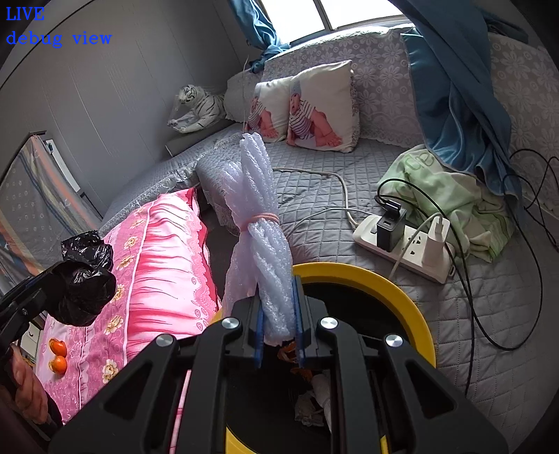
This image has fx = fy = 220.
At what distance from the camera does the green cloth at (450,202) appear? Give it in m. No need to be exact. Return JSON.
{"result_m": 0.31}
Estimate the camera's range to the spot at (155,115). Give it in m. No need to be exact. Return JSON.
{"result_m": 1.79}
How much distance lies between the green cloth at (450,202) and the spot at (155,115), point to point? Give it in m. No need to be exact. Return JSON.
{"result_m": 2.49}
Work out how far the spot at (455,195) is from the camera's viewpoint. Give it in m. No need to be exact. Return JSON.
{"result_m": 0.31}
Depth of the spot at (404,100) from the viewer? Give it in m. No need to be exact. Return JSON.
{"result_m": 0.55}
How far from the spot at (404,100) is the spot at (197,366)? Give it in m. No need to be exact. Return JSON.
{"result_m": 0.83}
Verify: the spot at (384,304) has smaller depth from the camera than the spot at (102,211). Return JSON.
{"result": true}
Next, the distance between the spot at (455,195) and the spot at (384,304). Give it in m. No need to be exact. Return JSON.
{"result_m": 0.28}
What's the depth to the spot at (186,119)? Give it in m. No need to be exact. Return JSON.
{"result_m": 1.79}
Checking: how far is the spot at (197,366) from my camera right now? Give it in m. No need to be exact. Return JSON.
{"result_m": 0.05}
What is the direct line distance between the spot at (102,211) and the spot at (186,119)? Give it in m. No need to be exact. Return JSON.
{"result_m": 1.43}
